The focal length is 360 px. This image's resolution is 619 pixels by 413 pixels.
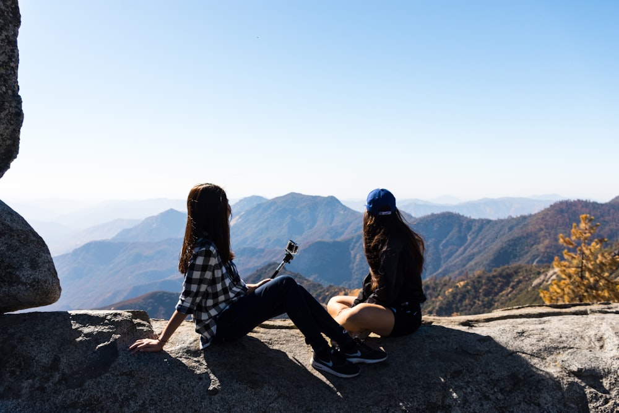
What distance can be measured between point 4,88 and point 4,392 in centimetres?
437

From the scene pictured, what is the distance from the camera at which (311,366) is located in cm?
545

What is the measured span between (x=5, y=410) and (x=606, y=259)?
3444 cm

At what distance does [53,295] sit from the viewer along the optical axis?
5.83m

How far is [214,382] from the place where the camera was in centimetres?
486

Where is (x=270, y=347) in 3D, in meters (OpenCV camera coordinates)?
(-0.65, 2.33, 6.03)

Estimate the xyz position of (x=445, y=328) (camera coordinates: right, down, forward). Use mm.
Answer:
(2461, 2209, 6602)

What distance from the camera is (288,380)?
5.07 meters

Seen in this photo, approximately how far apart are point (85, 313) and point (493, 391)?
20.2 feet

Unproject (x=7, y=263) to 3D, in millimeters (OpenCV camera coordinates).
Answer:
(-4454, 841, 5379)

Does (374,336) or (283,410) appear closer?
(283,410)

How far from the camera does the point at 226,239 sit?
16.8ft

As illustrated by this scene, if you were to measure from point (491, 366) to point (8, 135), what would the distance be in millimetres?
8258

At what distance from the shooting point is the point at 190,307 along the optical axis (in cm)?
489

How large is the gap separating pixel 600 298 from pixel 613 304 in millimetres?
21849

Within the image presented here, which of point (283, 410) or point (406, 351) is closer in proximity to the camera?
point (283, 410)

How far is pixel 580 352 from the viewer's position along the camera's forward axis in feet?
18.4

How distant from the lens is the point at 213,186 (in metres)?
5.11

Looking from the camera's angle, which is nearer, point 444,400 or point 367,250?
point 444,400

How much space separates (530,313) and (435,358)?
3.65 meters

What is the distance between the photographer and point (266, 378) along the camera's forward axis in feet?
16.6
